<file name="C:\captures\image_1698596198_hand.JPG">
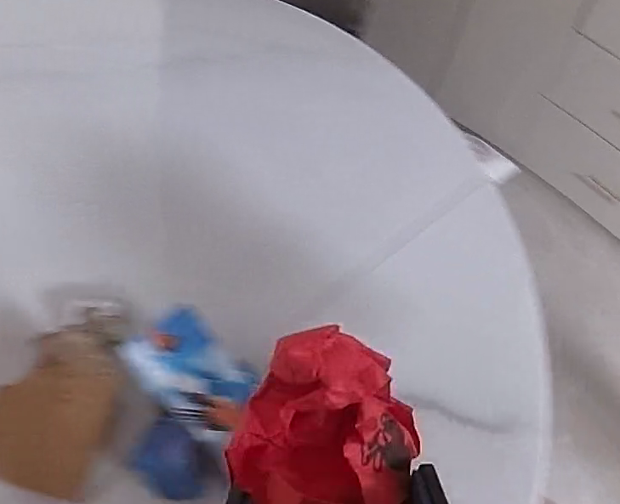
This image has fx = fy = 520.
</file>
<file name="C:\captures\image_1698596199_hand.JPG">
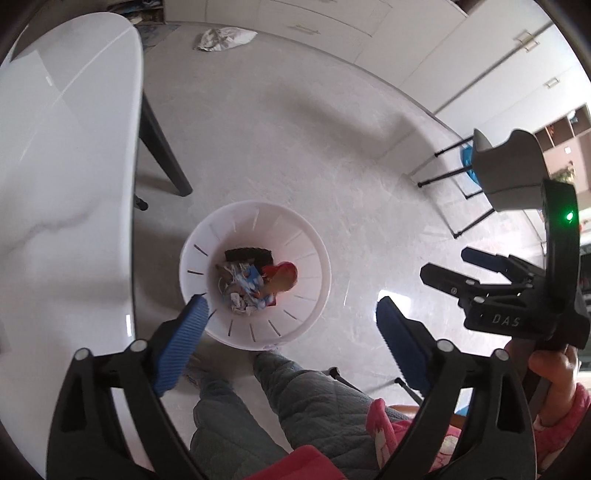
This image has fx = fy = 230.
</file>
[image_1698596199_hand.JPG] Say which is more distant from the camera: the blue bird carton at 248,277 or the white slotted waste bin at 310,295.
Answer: the blue bird carton
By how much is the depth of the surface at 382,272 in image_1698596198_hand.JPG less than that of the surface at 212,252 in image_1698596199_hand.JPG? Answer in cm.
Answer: 7.8 cm
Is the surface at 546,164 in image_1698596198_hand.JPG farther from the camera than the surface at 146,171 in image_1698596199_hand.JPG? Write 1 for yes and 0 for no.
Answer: 1
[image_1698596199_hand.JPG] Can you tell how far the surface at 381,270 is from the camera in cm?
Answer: roughly 103.4 cm
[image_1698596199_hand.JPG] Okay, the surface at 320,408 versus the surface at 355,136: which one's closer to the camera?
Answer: the surface at 320,408
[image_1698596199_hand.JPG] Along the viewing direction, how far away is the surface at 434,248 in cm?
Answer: roughly 116.6 cm
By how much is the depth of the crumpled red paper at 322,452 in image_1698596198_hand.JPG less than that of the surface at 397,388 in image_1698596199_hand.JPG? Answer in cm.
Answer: 85.0 cm
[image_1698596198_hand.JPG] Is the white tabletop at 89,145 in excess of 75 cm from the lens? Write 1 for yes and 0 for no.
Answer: 0
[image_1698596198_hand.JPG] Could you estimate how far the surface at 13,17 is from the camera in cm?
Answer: roughly 65.3 cm
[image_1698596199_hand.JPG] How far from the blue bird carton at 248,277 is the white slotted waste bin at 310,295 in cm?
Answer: roughly 15.4 cm
